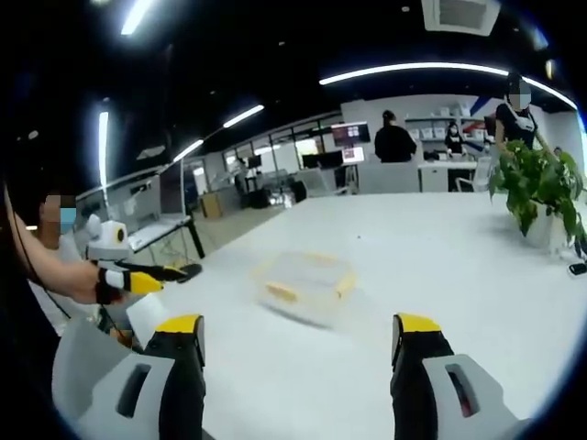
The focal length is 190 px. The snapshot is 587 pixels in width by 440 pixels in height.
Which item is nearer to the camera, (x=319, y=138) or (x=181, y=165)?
(x=181, y=165)

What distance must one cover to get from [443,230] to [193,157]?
5.950m

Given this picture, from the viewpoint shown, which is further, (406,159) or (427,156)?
(427,156)

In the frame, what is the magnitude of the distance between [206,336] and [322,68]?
4175mm

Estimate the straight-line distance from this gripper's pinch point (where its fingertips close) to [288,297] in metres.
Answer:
0.182

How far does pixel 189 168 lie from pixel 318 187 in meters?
4.264

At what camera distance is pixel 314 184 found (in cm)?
243.1

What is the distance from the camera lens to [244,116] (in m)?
4.244

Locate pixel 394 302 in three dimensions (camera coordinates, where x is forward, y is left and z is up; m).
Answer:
(0.292, -0.174, -0.136)

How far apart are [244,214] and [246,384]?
4.763m

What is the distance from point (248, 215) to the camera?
461.5 centimetres

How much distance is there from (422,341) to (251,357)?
265mm

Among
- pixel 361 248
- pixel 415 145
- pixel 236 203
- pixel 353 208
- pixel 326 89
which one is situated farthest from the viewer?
pixel 236 203

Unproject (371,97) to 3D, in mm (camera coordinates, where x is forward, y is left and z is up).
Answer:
(4241, -2079, 3550)

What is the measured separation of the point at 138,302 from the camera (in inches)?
16.20

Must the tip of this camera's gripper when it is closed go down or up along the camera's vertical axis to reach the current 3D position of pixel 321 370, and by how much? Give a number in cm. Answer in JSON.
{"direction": "down", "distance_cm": 13.9}

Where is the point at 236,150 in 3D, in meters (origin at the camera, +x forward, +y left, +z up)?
(5.517, 1.845, 2.323)

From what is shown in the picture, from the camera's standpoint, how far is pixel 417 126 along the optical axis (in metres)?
3.920

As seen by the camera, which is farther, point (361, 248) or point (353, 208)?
point (353, 208)

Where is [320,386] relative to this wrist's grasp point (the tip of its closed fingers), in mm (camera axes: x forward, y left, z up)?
(55, -20, -148)

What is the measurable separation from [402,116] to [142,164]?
7262 mm

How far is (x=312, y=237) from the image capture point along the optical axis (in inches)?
25.81

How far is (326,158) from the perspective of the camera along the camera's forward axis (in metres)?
4.786

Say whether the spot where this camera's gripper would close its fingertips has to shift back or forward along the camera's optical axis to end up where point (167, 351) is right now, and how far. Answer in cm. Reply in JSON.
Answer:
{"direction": "back", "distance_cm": 7.1}

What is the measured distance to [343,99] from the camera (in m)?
4.626

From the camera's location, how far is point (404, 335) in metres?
0.075

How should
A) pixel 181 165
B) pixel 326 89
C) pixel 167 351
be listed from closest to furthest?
pixel 167 351 < pixel 181 165 < pixel 326 89
